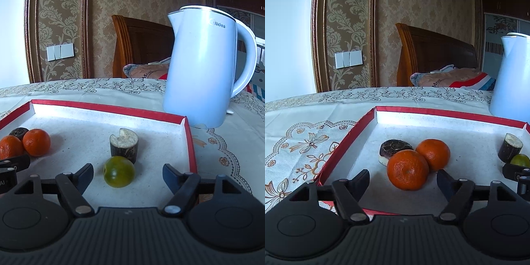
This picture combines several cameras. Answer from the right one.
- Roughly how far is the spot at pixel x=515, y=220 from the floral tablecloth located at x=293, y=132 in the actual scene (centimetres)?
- 36 cm
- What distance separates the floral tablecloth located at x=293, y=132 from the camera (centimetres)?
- 27 cm
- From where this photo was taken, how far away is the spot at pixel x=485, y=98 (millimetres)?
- 455 mm
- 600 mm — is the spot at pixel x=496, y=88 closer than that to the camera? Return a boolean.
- True
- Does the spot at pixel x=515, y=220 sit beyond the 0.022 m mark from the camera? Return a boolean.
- True
